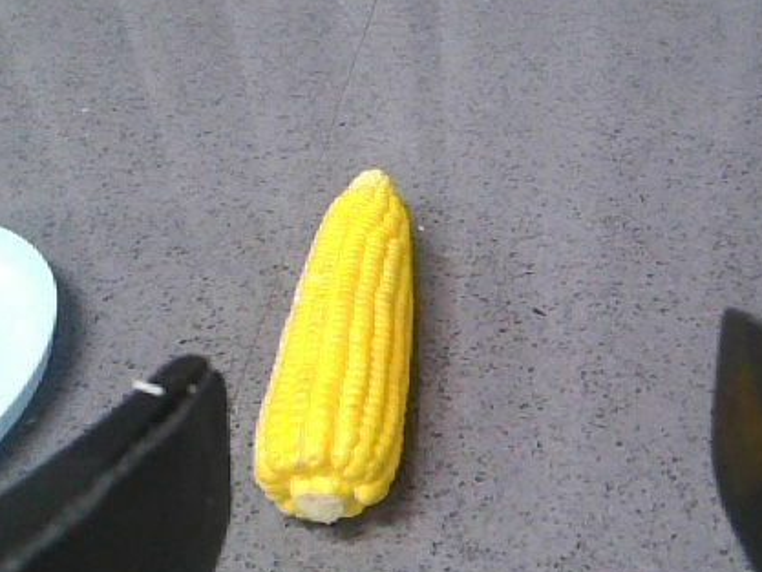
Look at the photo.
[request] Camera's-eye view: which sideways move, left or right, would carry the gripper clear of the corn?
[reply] right
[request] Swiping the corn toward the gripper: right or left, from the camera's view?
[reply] right
